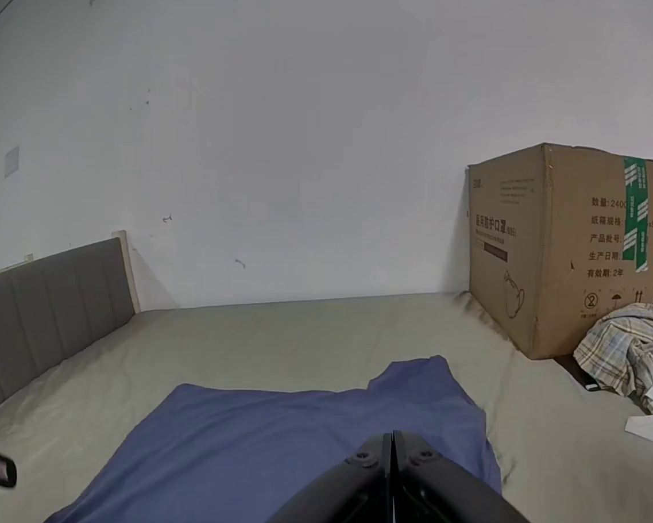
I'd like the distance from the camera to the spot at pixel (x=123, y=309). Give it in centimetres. 131.7 centimetres
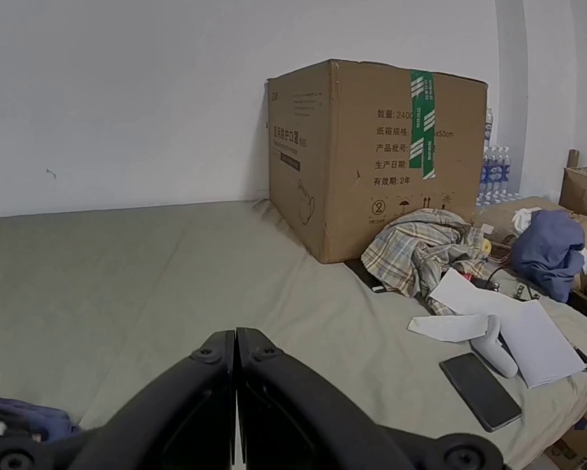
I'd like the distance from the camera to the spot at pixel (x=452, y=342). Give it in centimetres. 52.8 centimetres
